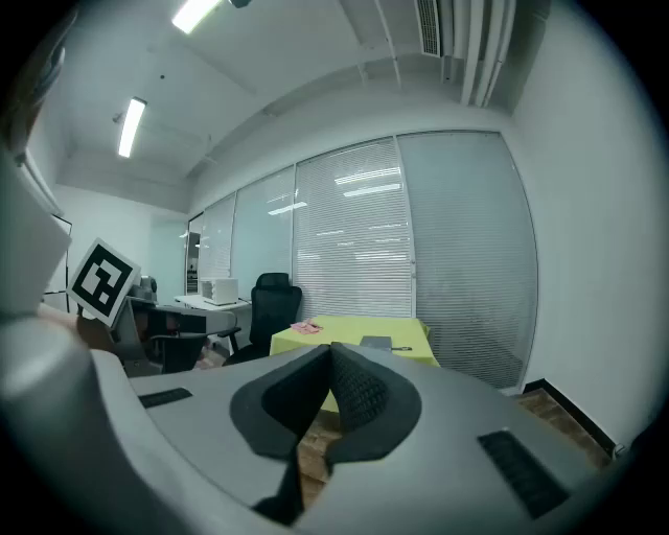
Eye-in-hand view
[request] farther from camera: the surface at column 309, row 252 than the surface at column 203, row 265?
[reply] no
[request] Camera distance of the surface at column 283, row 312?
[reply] ~1.33 m
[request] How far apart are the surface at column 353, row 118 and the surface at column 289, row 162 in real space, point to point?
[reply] ~0.89 m
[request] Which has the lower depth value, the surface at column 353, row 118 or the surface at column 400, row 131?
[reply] the surface at column 400, row 131
